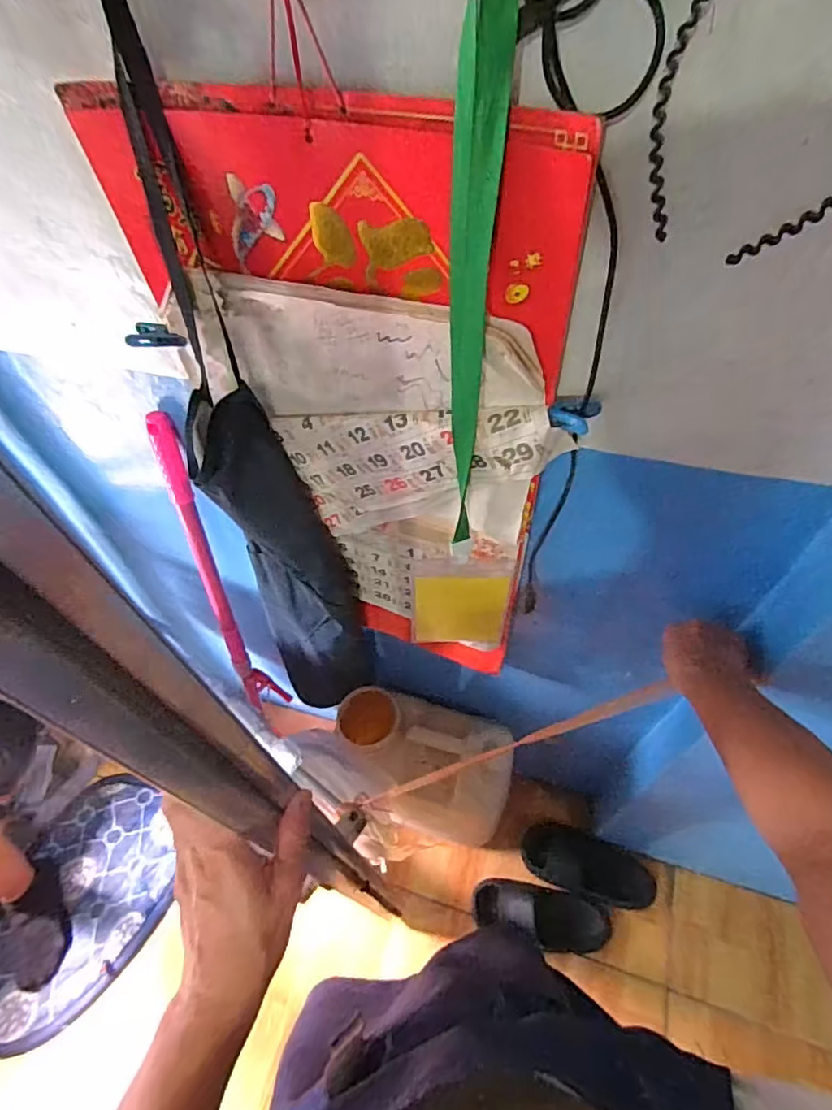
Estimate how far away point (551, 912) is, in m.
1.09
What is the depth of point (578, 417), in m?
0.42
